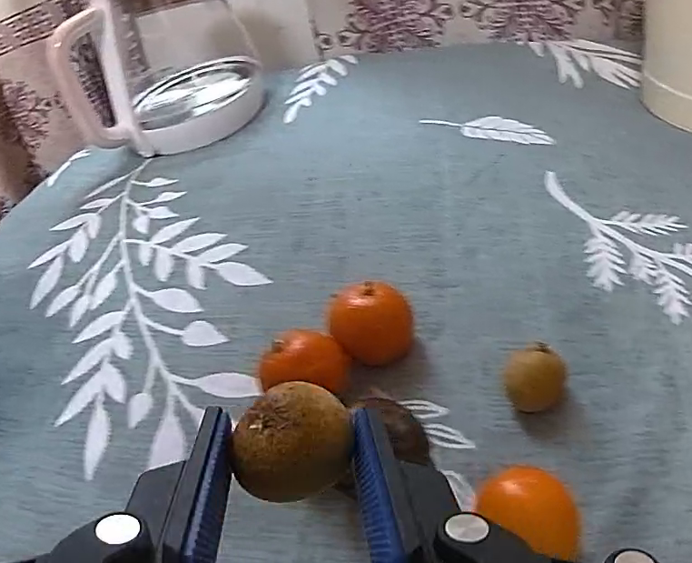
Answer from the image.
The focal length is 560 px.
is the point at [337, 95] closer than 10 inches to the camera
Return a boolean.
False

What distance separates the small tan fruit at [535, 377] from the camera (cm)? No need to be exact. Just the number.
22

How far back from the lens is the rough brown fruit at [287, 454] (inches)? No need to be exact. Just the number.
4

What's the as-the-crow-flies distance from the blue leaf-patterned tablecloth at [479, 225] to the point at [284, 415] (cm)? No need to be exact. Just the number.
24

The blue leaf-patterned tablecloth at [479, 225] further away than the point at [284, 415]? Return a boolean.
True

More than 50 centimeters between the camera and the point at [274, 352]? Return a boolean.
False

